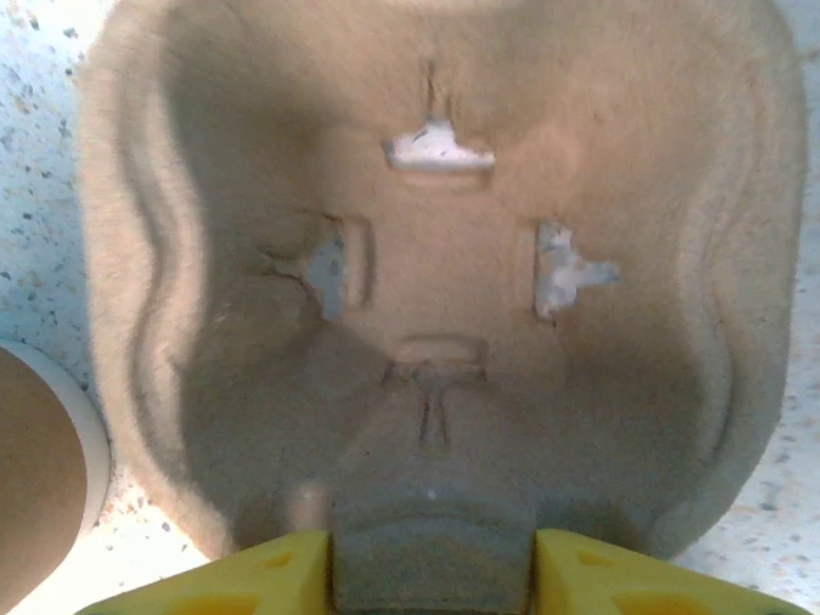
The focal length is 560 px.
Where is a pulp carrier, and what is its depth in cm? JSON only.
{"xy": [436, 287], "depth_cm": 12.2}
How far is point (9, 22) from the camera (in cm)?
12.9
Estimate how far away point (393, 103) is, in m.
0.109
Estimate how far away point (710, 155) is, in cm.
8.2
